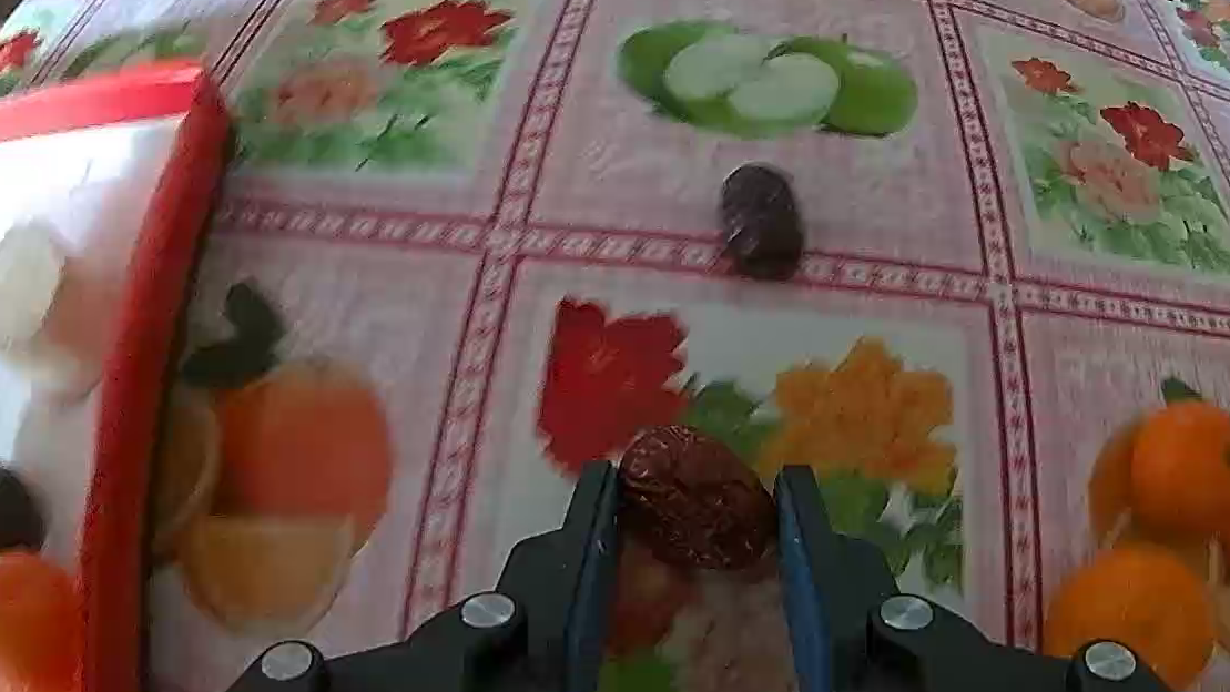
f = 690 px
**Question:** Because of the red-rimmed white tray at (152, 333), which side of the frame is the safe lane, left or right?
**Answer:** right

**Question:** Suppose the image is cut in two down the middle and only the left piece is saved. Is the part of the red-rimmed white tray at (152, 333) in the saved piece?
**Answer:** yes

